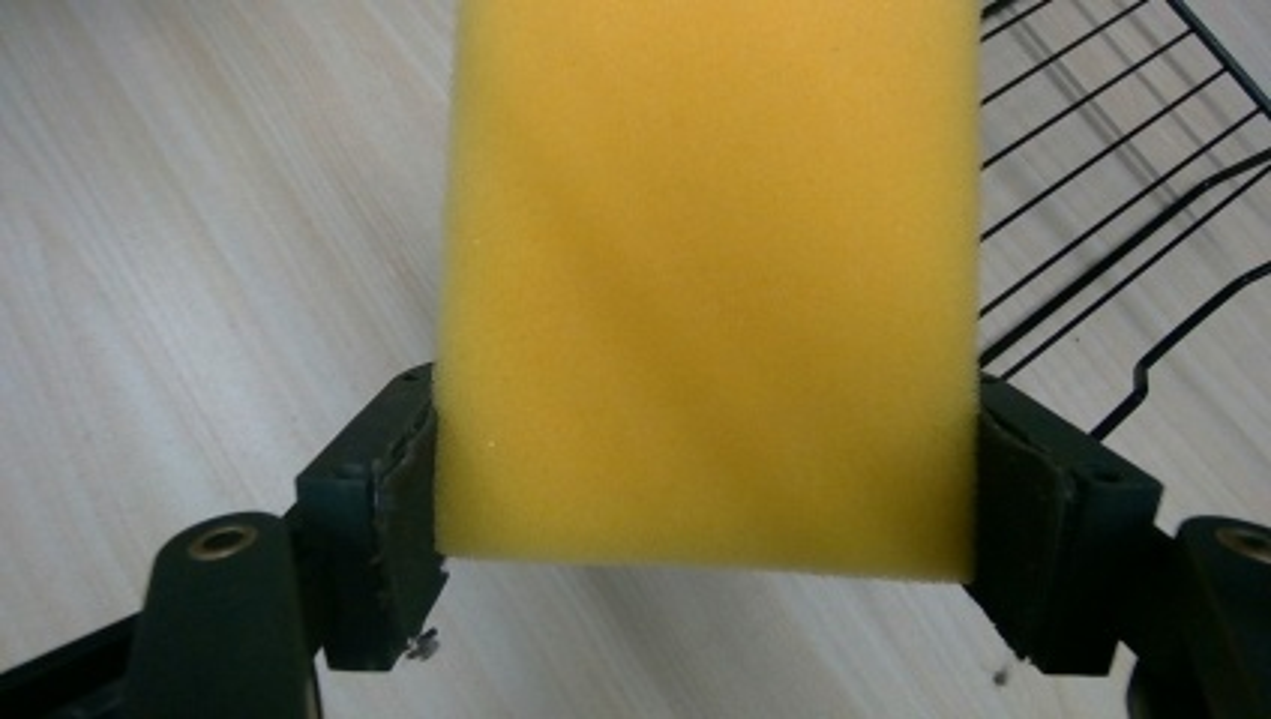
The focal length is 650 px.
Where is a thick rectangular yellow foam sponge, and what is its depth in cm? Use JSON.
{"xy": [708, 337], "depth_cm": 7.7}
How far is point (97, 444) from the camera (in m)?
0.184
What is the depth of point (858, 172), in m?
0.077
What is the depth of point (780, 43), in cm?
7.7
